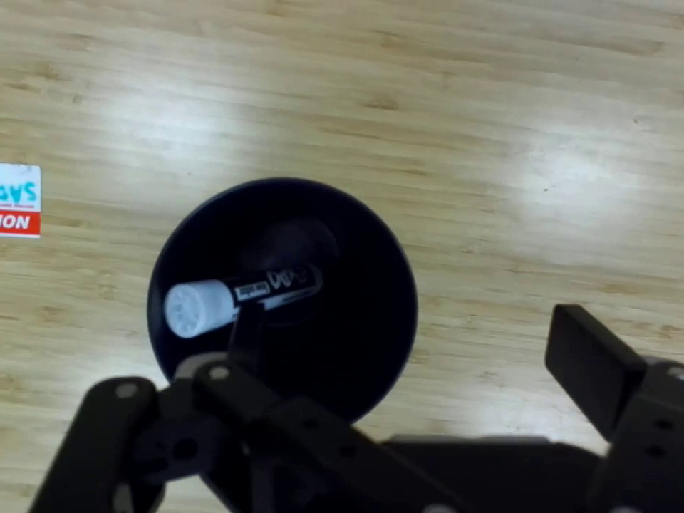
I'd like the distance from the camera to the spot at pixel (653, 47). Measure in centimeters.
Roughly 29.4 cm.
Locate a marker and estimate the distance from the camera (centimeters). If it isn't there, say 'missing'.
(255, 288), 20.0 cm
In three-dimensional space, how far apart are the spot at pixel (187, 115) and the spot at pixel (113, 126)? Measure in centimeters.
Roughly 3.9 cm.
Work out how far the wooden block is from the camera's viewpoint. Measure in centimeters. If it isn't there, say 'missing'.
missing
